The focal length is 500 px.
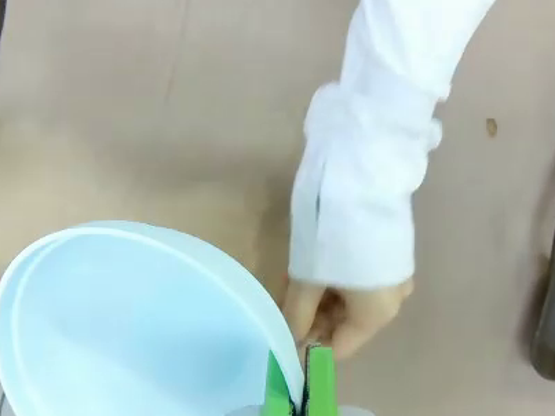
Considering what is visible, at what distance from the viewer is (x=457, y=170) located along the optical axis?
403 millimetres

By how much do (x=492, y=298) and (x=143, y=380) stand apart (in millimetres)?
339

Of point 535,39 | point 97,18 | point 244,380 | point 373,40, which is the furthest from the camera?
point 97,18

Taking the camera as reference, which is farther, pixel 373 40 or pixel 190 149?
pixel 190 149

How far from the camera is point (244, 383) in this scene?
0.158 m

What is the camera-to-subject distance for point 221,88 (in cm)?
42.3

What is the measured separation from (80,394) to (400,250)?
190 mm

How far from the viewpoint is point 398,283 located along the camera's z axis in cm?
28.9

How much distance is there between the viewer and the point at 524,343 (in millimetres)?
409

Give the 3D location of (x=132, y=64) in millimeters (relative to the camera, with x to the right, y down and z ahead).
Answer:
(-133, -133, 436)

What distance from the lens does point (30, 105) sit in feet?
1.489

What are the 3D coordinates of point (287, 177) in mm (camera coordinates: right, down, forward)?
(8, -26, 416)

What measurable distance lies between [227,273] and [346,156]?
0.489ft

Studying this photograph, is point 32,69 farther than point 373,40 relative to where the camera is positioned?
Yes

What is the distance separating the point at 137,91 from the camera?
43.8 centimetres

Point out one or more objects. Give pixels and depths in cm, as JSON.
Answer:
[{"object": "light blue bowl", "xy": [128, 345], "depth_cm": 16.5}]

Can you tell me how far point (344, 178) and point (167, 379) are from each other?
0.147 m

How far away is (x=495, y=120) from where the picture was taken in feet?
1.290
